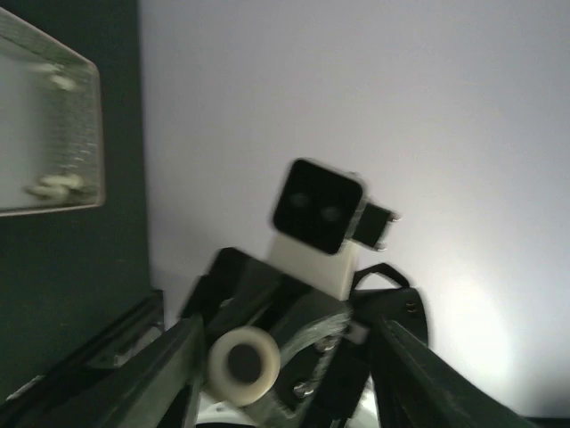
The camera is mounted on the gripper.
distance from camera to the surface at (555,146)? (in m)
approx. 0.682 m
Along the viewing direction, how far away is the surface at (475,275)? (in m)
approx. 0.711 m
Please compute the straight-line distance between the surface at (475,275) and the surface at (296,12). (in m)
approx. 0.640 m
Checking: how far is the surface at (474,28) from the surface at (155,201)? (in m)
approx. 0.720 m
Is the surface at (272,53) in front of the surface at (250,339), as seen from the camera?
no
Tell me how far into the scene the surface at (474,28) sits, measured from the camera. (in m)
approx. 0.671 m
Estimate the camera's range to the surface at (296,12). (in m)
approx. 0.690 m
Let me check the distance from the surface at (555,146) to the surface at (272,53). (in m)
approx. 0.590 m
